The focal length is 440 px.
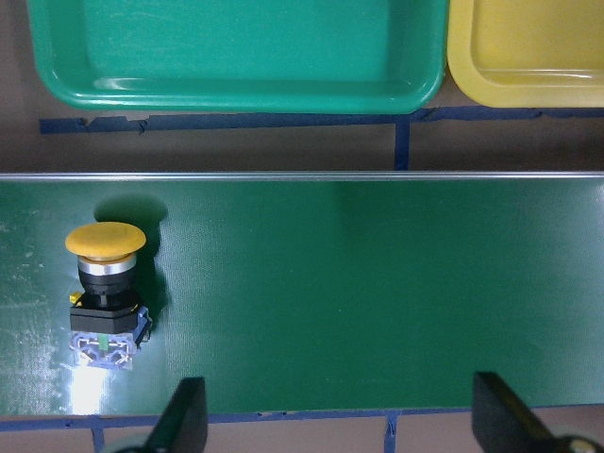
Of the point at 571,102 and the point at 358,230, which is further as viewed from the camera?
the point at 571,102

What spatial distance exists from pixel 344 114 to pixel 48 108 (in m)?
0.20

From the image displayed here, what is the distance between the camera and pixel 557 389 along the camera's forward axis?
0.919 ft

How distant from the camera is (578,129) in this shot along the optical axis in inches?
12.19

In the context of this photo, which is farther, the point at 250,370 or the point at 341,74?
the point at 341,74

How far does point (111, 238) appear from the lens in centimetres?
23.4

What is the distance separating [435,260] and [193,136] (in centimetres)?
18.0

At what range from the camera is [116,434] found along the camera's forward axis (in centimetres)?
36.6

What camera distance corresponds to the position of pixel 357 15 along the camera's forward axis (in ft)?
0.93

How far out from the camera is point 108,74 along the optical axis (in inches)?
11.31

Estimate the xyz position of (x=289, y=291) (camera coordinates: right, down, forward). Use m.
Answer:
(-0.011, 0.040, 0.259)

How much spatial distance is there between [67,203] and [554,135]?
32.1 cm

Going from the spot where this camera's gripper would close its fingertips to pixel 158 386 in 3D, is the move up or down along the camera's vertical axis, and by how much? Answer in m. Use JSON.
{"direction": "down", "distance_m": 0.042}

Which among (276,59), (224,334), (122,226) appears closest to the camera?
(122,226)

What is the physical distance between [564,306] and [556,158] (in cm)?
11.1

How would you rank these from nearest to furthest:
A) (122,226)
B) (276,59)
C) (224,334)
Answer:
(122,226), (224,334), (276,59)

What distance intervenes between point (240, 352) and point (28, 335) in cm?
12.7

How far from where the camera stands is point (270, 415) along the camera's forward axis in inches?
14.35

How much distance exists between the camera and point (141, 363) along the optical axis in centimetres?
26.8

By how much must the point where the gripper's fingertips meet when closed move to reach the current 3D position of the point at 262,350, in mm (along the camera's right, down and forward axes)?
(-38, 18, 109)

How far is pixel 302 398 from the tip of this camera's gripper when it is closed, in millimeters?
128

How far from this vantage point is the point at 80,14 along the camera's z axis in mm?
276

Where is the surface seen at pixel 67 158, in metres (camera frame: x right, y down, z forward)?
(-0.167, -0.046, 0.303)

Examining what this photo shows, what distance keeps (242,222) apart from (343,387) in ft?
0.41

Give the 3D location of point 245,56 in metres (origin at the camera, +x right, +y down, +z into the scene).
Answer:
(-0.041, -0.111, 0.288)

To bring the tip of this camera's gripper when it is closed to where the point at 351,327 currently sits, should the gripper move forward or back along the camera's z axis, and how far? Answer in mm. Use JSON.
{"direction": "forward", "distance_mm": 106}

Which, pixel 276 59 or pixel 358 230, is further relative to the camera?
pixel 276 59
